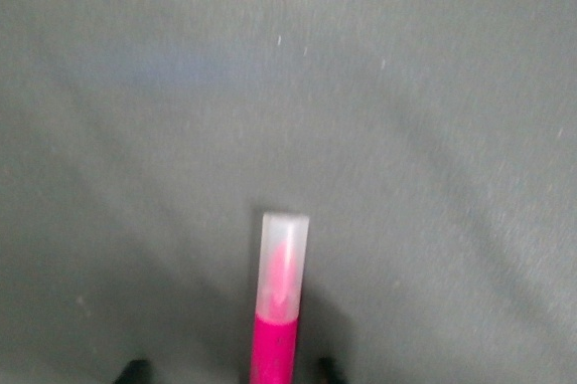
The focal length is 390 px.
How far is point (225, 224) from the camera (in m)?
0.14
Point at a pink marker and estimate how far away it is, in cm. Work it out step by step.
Pixel: (285, 231)
Opposite edges: (253, 346), (294, 350)
Size in pixels = √((294 − 253)² + (350 − 346)²) = 41 px
True size ≈ 1.5 cm
Depth = focal length × true size ÷ size in pixels = 390 × 1.5 ÷ 41 = 14.3 cm
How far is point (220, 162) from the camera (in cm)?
13.0
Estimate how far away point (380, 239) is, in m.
0.13
